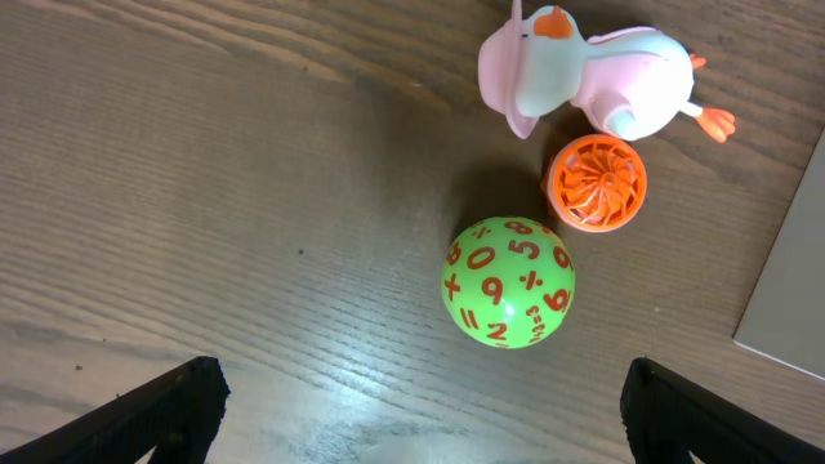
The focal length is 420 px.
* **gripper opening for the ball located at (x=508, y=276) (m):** 0.06
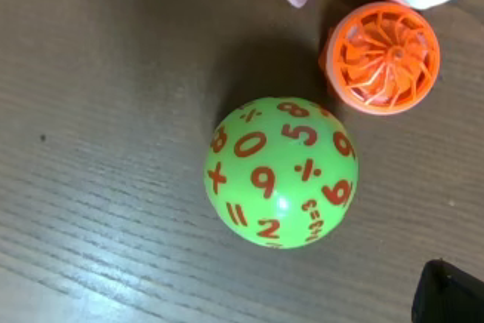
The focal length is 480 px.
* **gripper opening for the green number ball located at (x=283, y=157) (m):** 0.06
